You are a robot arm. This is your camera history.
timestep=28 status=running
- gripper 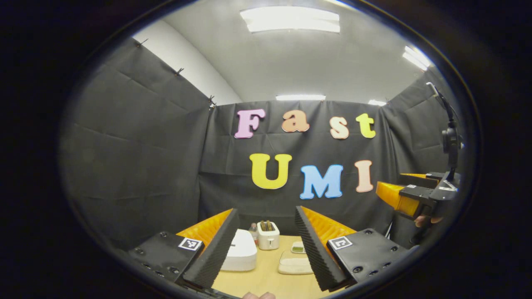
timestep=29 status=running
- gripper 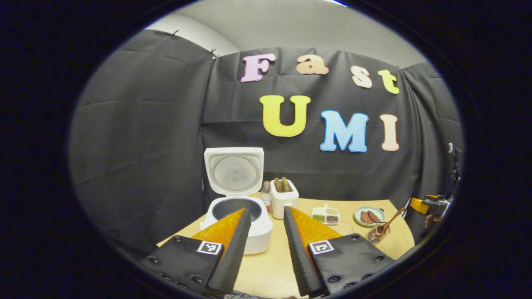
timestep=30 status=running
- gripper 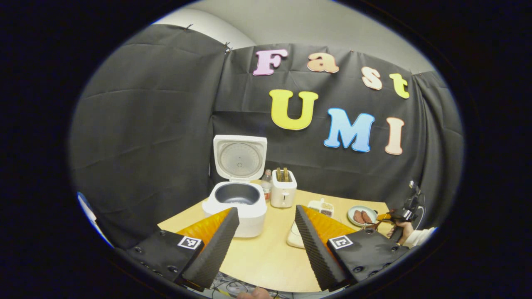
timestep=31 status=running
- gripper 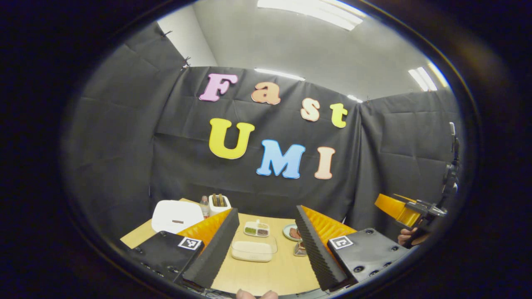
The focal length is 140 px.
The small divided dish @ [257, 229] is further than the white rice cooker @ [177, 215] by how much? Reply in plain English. Looks like 27.6 centimeters.
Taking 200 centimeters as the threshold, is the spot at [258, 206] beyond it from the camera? no
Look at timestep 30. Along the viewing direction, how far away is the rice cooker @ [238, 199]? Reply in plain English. Estimated at 67.1 centimeters.
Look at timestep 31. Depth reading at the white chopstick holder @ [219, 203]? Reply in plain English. 77.3 centimeters, roughly.
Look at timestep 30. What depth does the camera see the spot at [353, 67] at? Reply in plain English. Roughly 65.2 centimeters from the viewpoint.
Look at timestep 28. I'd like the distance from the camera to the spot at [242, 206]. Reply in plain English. The camera is 105.9 centimeters from the spot at [242, 206].
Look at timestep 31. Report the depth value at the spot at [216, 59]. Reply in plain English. I'd estimate 224.3 centimeters.
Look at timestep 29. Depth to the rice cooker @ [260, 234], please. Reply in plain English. Looks like 32.9 centimeters.
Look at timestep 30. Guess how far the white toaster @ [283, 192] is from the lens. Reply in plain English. Depth: 70.6 centimeters.
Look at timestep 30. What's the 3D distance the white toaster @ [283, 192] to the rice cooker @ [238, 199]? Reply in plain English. Close to 25.8 centimeters.
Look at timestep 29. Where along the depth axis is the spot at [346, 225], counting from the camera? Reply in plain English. I'd estimate 52.3 centimeters.
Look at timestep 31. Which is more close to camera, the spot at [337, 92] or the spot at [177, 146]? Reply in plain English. The spot at [177, 146], by the look of it.
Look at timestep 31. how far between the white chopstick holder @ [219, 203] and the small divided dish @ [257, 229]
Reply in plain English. Around 33.1 centimeters, point to point.
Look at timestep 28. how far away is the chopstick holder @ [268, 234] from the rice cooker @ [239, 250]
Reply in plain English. It's about 24.7 centimeters.
